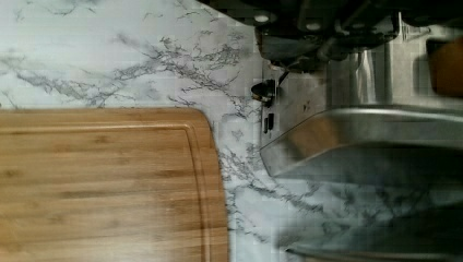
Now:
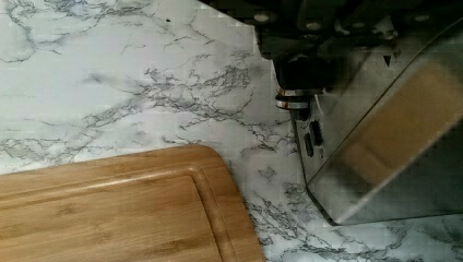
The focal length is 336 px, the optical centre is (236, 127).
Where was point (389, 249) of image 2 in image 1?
[303, 196]
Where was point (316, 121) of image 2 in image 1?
[272, 114]
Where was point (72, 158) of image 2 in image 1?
[103, 101]
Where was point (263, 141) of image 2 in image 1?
[239, 110]
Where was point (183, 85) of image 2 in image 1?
[188, 56]
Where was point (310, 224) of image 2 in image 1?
[258, 172]
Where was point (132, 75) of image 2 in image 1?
[150, 41]
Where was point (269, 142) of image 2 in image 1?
[243, 112]
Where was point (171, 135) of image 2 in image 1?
[175, 95]
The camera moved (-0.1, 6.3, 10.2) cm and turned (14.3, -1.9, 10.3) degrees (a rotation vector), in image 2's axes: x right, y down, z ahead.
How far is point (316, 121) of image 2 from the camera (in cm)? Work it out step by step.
Match in image 1: (272, 114)
Lens distortion: small
Corrected for the turn = (272, 114) rotated by (-14.3, 1.9, -10.3) degrees = (289, 191)
Parallax in y = 191 - 121 = 70 px
Pixels from centre = 191 - 127 = 64 px
Depth = (focal length · move down - pixels from centre · move ahead) / parallax = (336 · 6.3 - 64 · 10.2) / 70 = (2116.8 - 652.8) / 70 = 1464 / 70 = 20.9 cm
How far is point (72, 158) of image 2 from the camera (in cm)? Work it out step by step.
Match in image 1: (103, 101)
Lens distortion: small
Corrected for the turn = (103, 101) rotated by (-14.3, 1.9, -10.3) degrees = (118, 208)
Parallax in y = 208 - 158 = 50 px
Pixels from centre = 208 - 127 = 81 px
Depth = (focal length · move down - pixels from centre · move ahead) / parallax = (336 · 6.3 - 81 · 10.2) / 50 = (2116.8 - 826.2) / 50 = 1290.6 / 50 = 25.8 cm
